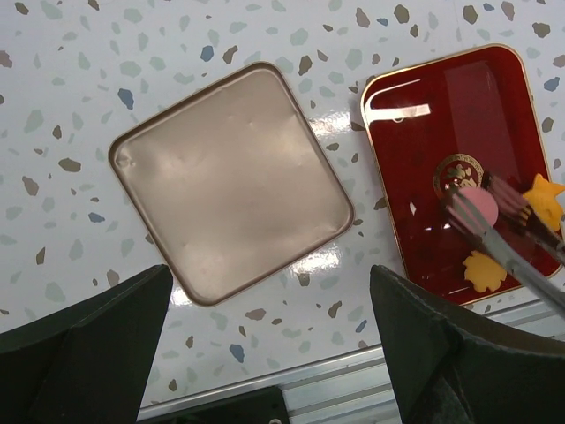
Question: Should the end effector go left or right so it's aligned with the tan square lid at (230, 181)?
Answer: Left, I think.

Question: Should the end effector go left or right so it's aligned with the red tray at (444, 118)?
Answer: Right, I think.

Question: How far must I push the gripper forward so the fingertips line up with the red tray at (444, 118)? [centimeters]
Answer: Around 22.1 cm to go.

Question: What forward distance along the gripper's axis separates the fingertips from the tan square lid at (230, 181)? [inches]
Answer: 6.6 in.

